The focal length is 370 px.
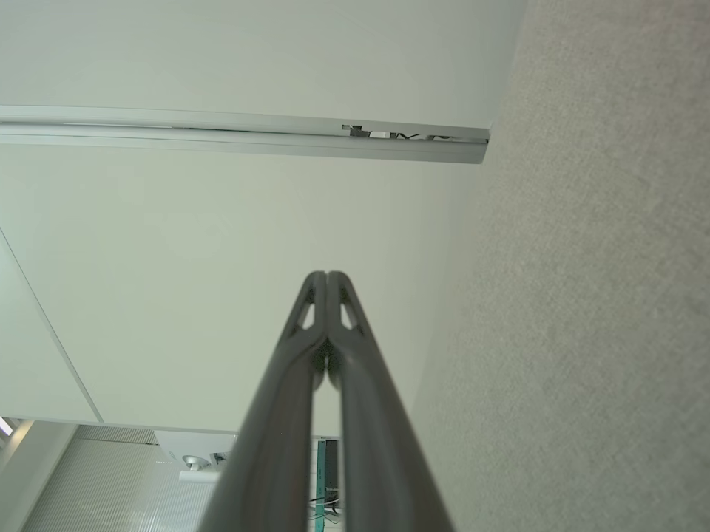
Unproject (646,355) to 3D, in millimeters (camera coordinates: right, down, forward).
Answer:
(130, 40, 166)

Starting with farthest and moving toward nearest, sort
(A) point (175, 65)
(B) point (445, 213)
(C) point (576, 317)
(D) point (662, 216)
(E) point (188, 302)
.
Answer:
1. (E) point (188, 302)
2. (B) point (445, 213)
3. (A) point (175, 65)
4. (C) point (576, 317)
5. (D) point (662, 216)

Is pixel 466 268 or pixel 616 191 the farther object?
pixel 466 268

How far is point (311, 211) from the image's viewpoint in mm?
731

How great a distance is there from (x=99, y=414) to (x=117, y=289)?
1.920 feet

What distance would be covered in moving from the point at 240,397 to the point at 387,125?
2.871 ft

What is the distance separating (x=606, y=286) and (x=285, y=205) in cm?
60.9

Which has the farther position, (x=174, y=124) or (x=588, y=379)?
(x=174, y=124)

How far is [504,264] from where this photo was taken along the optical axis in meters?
0.302

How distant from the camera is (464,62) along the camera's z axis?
0.585 metres

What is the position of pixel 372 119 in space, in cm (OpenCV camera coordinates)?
(2.9, -25.6, 63.2)

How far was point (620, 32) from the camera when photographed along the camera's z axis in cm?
19.0

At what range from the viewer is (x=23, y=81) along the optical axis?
1.875 ft

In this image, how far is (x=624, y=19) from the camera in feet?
0.612

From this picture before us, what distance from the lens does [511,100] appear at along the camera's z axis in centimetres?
32.5

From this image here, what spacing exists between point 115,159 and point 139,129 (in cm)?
8.3

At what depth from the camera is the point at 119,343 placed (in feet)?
3.082

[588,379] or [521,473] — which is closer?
[588,379]

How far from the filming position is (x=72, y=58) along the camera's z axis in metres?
0.554

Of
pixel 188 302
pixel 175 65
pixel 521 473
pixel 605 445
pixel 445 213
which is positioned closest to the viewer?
pixel 605 445

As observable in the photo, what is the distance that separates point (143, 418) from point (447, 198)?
1152mm

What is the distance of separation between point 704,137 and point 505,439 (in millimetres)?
229

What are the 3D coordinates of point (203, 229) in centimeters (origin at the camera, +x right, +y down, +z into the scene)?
(-32.2, -7.8, 74.8)
